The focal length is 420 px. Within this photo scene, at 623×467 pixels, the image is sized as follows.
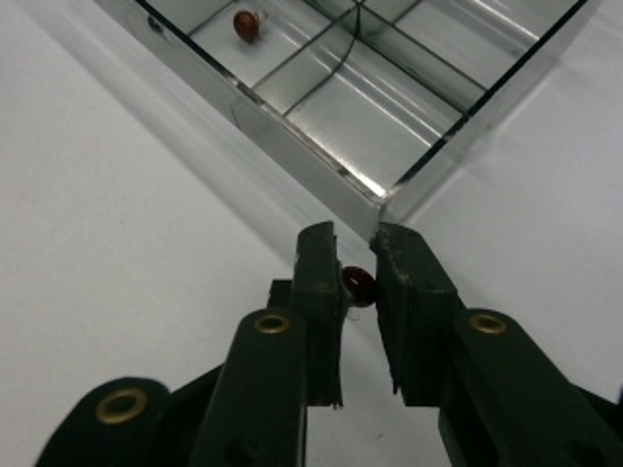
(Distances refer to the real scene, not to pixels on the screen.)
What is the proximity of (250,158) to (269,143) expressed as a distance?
2.7cm

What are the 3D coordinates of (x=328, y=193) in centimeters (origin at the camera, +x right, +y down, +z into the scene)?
(0.5, -1.2, 13.0)

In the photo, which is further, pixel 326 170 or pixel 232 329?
pixel 232 329

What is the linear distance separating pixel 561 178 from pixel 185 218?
0.137 metres

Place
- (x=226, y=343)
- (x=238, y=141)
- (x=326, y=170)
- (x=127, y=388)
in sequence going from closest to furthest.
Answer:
(x=127, y=388), (x=326, y=170), (x=226, y=343), (x=238, y=141)

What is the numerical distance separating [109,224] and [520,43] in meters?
0.176

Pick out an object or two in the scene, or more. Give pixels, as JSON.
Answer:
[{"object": "small dark red bead", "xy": [357, 283]}]

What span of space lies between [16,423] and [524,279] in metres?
0.168

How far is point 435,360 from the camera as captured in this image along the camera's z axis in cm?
7.7

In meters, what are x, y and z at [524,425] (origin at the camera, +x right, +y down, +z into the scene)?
(0.026, 0.023, 0.050)

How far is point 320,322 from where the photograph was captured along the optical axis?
0.253ft

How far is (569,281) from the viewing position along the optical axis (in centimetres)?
13.8

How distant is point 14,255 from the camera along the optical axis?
5.93 inches

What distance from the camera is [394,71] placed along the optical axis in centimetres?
16.7

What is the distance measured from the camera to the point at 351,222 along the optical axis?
137 mm

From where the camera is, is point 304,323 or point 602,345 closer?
point 304,323

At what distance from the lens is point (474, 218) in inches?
5.79

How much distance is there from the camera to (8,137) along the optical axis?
168mm
